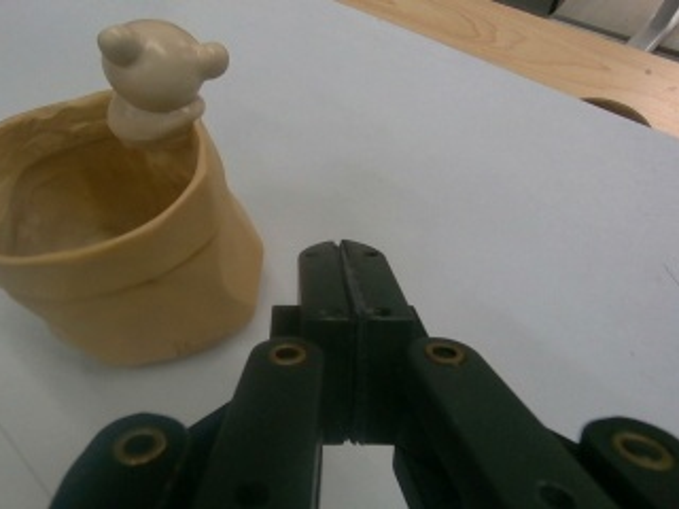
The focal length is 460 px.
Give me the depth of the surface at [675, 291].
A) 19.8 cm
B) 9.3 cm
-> A
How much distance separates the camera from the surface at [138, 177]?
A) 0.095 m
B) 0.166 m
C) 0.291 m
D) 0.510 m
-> B
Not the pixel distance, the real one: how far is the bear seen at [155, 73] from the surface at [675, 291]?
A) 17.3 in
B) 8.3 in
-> B
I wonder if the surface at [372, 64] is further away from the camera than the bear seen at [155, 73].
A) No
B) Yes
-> B
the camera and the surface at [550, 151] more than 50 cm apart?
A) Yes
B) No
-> B
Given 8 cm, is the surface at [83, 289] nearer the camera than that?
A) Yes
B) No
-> B
